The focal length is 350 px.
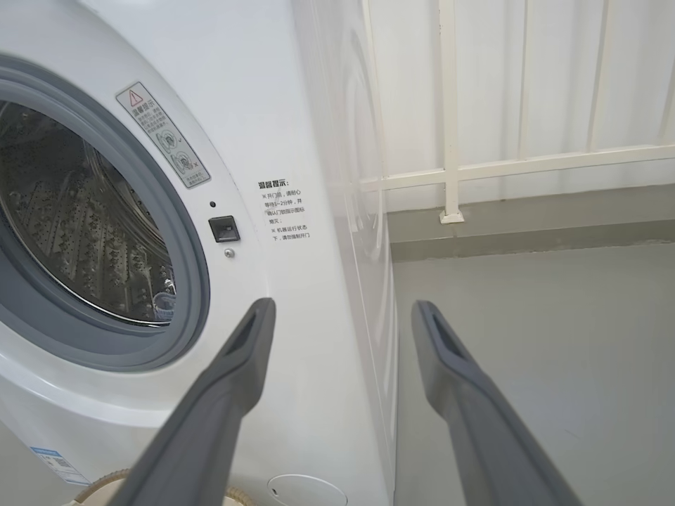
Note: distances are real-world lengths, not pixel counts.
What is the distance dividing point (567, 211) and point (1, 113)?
1.228m

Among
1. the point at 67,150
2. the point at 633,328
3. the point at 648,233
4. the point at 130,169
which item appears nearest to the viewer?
the point at 130,169

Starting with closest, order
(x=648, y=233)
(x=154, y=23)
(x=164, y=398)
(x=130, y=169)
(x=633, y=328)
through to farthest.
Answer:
(x=154, y=23), (x=130, y=169), (x=164, y=398), (x=633, y=328), (x=648, y=233)

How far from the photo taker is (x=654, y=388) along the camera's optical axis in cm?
55.9

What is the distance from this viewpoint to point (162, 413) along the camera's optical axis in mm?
416

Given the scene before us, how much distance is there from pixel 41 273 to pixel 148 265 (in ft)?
0.742

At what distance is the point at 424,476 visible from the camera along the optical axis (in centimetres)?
50.8

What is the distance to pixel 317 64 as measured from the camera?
0.702ft

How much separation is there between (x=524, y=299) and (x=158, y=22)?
0.872 meters

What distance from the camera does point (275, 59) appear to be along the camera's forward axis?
0.194 meters

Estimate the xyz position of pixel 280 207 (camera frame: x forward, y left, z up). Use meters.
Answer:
(0.239, 0.040, 0.031)

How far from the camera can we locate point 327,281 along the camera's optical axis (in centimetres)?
26.3

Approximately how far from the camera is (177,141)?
24.5 cm

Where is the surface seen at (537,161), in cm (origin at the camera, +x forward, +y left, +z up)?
(92.3, -53.7, 24.4)

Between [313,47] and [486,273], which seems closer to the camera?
[313,47]

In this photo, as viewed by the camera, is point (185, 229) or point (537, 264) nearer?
point (185, 229)

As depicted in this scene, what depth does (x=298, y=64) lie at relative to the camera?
0.195 m

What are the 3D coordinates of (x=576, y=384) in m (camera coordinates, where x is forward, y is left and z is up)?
(0.597, -0.420, -0.231)

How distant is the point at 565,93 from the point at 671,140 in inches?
11.76

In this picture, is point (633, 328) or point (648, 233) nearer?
point (633, 328)

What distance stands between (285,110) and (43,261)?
45.0cm

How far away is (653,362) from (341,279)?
0.680 metres

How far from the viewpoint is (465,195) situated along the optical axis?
112.8 centimetres
